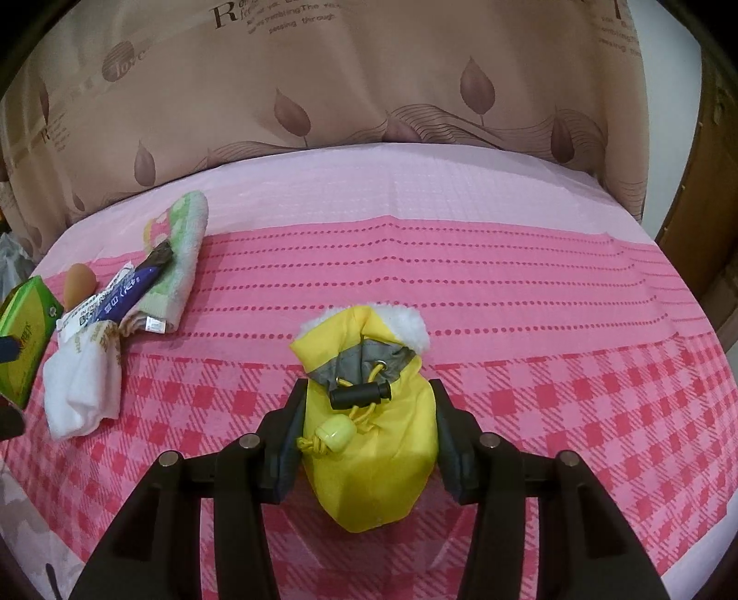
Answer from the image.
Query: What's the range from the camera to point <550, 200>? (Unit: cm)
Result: Roughly 24.9 cm.
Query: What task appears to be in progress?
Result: Picking up or placing a pouch
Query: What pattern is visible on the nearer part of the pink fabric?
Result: The nearer part of the pink fabric has a checked pattern.
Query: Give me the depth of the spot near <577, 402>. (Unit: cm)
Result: Roughly 11.2 cm.
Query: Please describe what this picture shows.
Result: A black two-fingered gripper is positioned around a yellow drawstring item on a pink and white fabric-covered surface, with cloths and packaged items to the left and a brownish patterned curtain behind.
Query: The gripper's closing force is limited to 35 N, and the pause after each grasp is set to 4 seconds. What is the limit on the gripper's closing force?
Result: The gripper's closing force is limited to 35 N.
